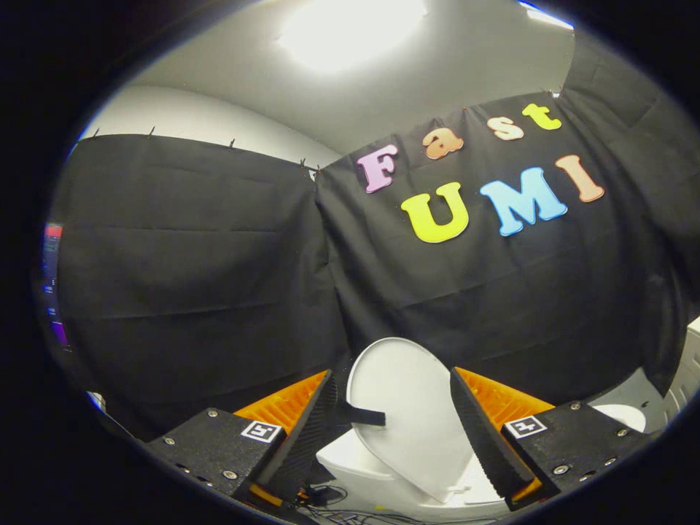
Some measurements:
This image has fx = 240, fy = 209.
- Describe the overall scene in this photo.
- A fisheye view shows two gripper fingers with orange and black parts in front of a white object with a rounded, upright lid-like panel. Black curtains hang behind it, with colorful letters spelling "Fast UMI" on one of them. A bright light shines from the ceiling above.
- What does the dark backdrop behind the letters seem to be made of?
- It seems to be made of black fabric.
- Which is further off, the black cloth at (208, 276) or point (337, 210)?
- Point (337, 210) is farther.
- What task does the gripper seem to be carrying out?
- Manipulating a white lid-like panel
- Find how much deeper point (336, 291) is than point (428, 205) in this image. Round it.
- I'd say 7 inches.
